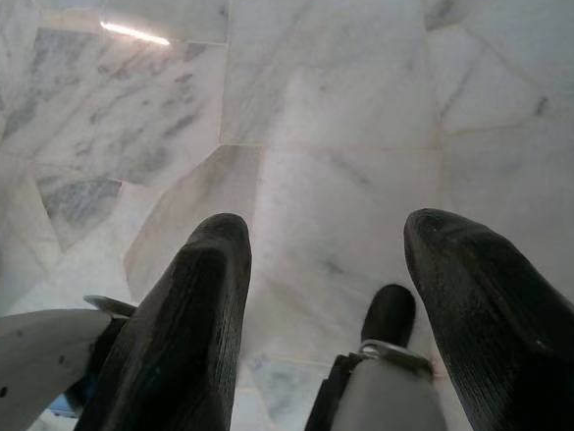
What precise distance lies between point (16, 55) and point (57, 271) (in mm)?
558

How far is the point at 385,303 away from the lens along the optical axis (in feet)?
2.061

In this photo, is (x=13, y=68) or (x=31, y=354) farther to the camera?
(x=13, y=68)

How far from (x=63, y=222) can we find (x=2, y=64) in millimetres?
465

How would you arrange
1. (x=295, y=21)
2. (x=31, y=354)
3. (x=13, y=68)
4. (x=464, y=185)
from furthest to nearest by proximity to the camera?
(x=13, y=68)
(x=295, y=21)
(x=464, y=185)
(x=31, y=354)

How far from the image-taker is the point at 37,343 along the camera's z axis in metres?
0.269

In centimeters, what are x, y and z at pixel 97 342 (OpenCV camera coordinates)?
(-16.4, 10.9, 34.4)

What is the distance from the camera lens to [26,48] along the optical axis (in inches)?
37.71

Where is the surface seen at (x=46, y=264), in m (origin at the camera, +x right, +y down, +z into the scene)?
(-0.516, 0.105, 0.849)

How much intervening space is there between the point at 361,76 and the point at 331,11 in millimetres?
156

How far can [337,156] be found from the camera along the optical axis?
706mm

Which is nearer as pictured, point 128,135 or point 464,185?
point 464,185

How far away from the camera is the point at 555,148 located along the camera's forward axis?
0.632 meters

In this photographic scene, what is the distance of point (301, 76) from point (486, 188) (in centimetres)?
38.8

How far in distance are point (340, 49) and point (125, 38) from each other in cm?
49.9

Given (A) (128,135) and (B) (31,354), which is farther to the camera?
(A) (128,135)

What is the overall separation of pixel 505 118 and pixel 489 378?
0.702m

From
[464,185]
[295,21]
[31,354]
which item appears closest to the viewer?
[31,354]

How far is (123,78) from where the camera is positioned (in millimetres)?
867

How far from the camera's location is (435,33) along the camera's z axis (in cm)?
70.3

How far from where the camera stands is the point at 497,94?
66.2 centimetres

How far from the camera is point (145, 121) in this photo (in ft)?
2.723

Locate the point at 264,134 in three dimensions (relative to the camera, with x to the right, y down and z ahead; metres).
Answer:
(-0.042, -0.153, 0.751)
